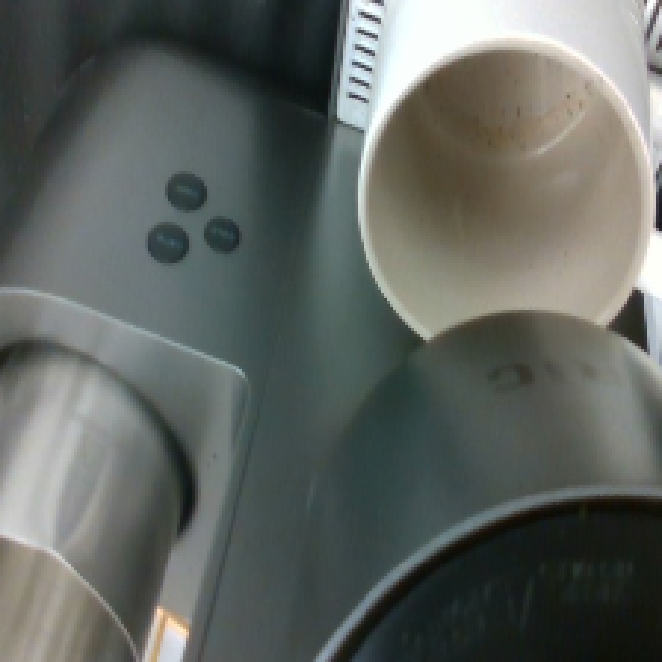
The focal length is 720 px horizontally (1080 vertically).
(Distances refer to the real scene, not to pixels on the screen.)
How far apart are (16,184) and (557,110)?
22.9cm

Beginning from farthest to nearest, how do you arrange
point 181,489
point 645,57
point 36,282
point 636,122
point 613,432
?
point 181,489
point 36,282
point 645,57
point 636,122
point 613,432

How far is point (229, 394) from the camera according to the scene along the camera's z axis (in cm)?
27.6

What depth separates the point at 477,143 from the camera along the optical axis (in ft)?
1.047

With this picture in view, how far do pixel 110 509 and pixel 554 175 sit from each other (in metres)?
0.199

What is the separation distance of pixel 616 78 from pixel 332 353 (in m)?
0.119

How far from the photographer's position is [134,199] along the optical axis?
0.990ft

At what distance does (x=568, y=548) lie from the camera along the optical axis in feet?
0.309

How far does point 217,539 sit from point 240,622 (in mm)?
22

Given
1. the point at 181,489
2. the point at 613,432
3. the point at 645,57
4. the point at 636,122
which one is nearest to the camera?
the point at 613,432

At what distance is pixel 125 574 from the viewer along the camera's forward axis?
0.893 ft

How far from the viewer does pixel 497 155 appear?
319mm

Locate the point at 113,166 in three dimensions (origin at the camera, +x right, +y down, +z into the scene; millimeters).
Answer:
(-96, -46, 309)

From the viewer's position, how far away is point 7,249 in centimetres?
28.4

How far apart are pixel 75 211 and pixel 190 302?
57 mm

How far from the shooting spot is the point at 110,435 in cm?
28.2

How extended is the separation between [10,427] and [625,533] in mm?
246

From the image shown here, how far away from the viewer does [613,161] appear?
0.269 m

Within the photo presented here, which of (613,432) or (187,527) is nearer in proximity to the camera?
(613,432)

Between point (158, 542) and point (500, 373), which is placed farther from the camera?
point (158, 542)

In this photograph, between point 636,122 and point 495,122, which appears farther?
point 495,122

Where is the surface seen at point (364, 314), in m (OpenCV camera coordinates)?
(0.009, -0.005, 0.290)

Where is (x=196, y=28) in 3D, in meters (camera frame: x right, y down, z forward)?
(-0.071, -0.100, 0.359)
